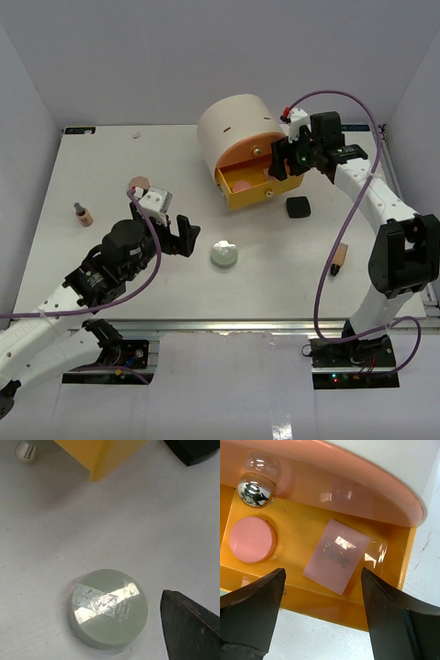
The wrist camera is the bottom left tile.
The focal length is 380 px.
1. the compact at (106, 607) how wide
(a) 16.6 cm (b) 7.7 cm
(b)
2. What distance separates the compact at (106, 607) from the camera?
(a) 36.2 cm (b) 12.9 cm (c) 21.7 cm (d) 7.7 cm
(a)
